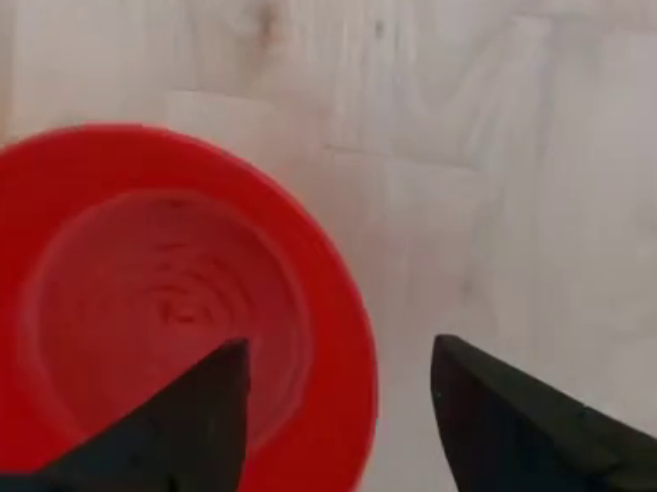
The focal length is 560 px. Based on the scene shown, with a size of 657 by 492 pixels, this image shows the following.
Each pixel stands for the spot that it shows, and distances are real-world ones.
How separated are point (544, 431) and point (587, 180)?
11.9 centimetres

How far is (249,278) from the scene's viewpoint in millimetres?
166

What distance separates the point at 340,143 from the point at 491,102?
0.146ft

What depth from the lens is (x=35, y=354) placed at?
0.538 ft

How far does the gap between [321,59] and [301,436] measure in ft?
0.36

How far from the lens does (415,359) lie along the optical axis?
6.84 inches

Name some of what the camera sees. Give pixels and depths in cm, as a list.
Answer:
- red bowl (124, 333): 16.7 cm

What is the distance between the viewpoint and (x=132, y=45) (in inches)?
6.31

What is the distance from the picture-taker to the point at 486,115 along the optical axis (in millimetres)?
166

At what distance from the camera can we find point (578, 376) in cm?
17.6

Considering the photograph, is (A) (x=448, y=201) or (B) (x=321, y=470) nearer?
(B) (x=321, y=470)

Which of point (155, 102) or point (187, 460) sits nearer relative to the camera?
point (187, 460)

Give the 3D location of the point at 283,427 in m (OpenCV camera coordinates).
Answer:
(-0.014, 0.055, 0.165)

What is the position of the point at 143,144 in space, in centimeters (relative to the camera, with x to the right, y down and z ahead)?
(-4.9, -2.7, 14.4)

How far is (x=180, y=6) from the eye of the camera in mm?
160

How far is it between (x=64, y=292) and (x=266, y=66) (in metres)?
0.09

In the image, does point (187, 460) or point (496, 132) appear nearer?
point (187, 460)

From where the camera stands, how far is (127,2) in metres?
0.16
